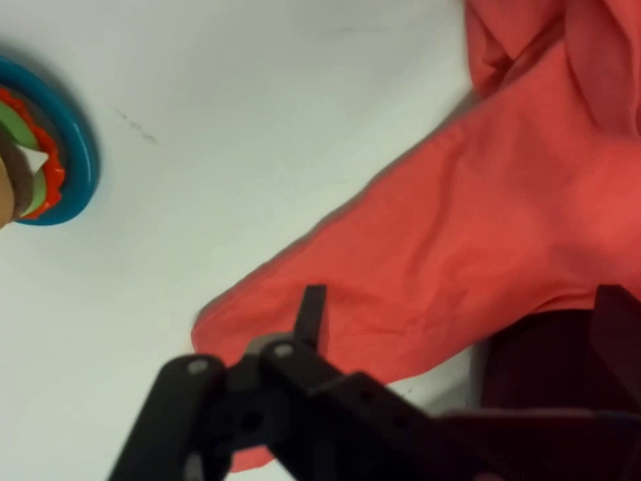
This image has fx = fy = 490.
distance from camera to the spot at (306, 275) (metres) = 0.28
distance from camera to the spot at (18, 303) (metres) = 0.35
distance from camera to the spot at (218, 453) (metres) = 0.11
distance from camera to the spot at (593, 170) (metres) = 0.21
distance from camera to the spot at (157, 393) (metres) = 0.10
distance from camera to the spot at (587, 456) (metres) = 0.08
